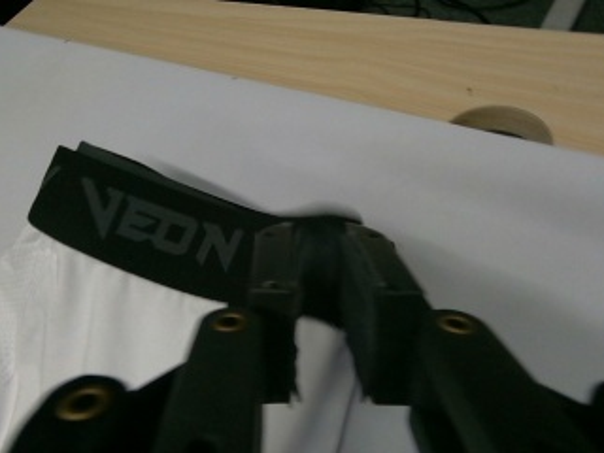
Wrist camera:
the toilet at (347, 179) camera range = Toilet not found
wooden table pixel = (350, 57)
d(pixel (142, 335), pixel (261, 53)) = 215 mm
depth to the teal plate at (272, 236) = No teal plate in view
closer: pixel (301, 29) or pixel (2, 202) = Pixel (2, 202)
the bunched waistband at (150, 231) depth = 158 mm
